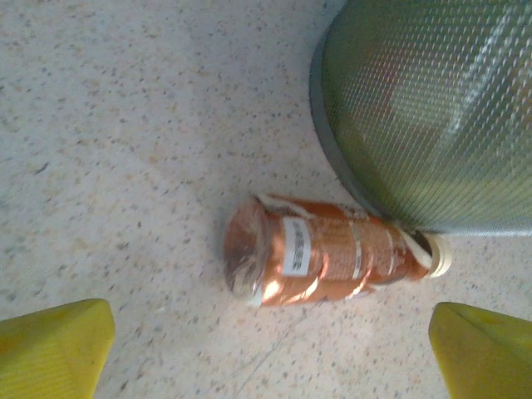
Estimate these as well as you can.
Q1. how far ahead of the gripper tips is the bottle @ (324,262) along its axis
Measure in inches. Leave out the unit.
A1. 2.4

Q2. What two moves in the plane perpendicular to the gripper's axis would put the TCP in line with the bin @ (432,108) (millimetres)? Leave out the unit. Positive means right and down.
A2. (81, -40)

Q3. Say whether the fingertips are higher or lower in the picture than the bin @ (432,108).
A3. Lower

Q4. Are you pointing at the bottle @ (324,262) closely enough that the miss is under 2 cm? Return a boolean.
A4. False

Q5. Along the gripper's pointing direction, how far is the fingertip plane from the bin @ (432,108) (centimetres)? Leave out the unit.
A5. 10.0

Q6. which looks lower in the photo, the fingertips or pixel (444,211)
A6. The fingertips

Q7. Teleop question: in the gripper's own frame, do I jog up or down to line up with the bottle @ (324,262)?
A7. down

